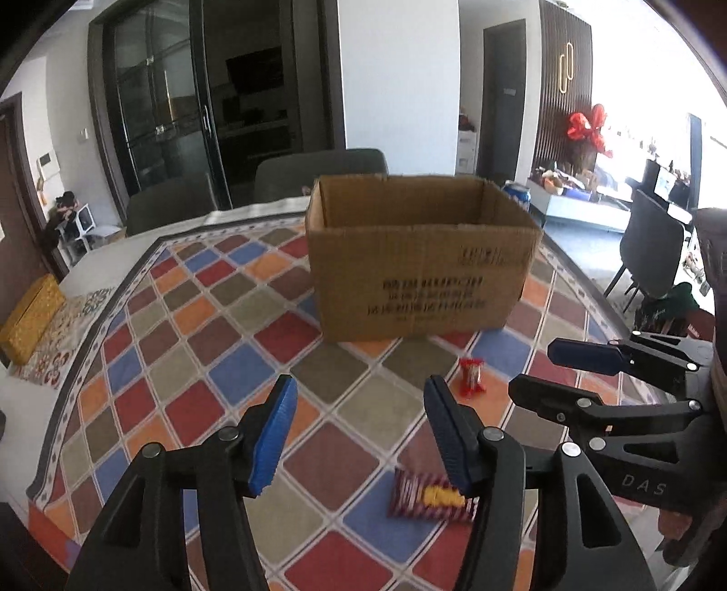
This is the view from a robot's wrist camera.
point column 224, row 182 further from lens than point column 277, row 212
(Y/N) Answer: Y.
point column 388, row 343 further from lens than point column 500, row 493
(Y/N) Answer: Y.
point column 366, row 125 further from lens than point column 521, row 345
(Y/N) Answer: Y.
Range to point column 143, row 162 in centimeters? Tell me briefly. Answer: The camera is separated from point column 143, row 162 by 120.1 centimeters.
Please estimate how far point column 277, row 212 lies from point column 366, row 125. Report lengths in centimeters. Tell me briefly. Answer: The straight-line distance between point column 277, row 212 and point column 366, row 125 is 89.6 centimeters.
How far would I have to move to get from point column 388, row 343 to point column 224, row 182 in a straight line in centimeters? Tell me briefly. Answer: Measured in 3D, the distance from point column 388, row 343 to point column 224, row 182 is 154.4 centimeters.
